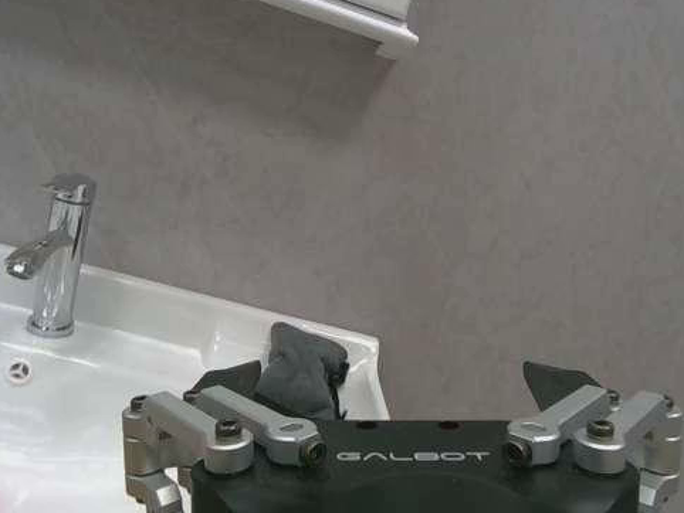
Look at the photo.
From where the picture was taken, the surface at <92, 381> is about 602 millimetres away.
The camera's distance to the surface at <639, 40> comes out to 681 millimetres.
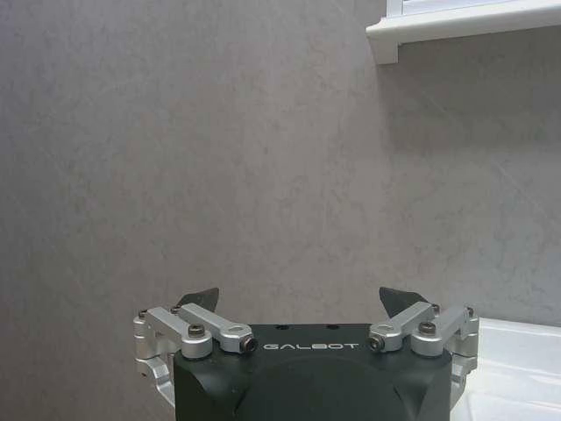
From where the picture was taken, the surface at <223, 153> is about 658 millimetres away.
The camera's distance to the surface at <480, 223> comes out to 527 millimetres.
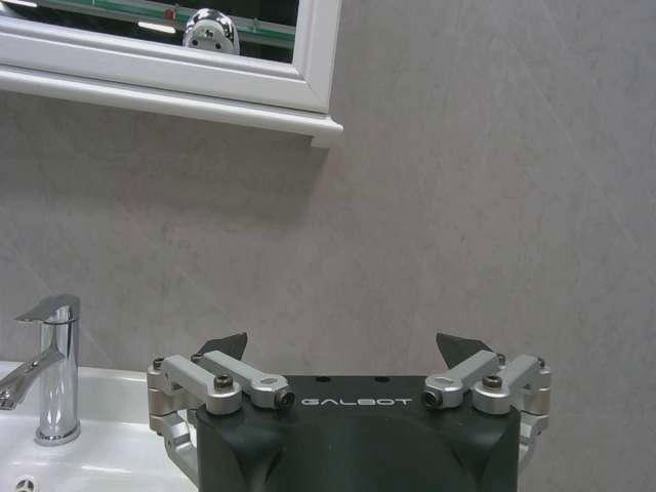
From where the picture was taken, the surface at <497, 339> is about 615 millimetres away.
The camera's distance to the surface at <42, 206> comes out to 540 millimetres.
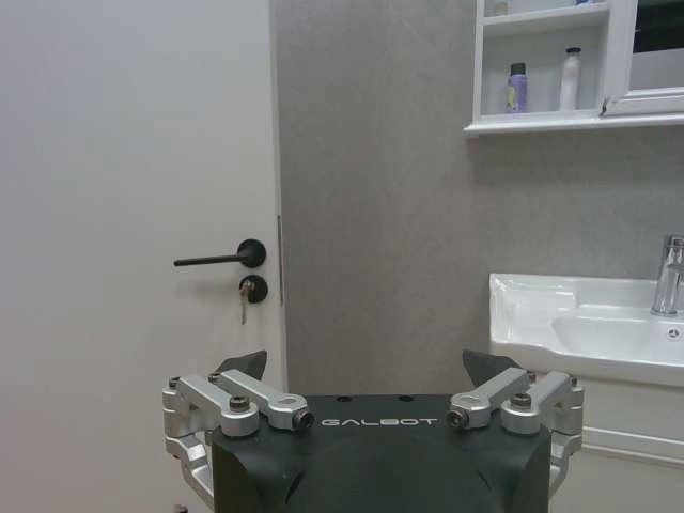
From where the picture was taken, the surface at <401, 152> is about 1163 millimetres away.
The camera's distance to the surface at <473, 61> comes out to 1070 millimetres.
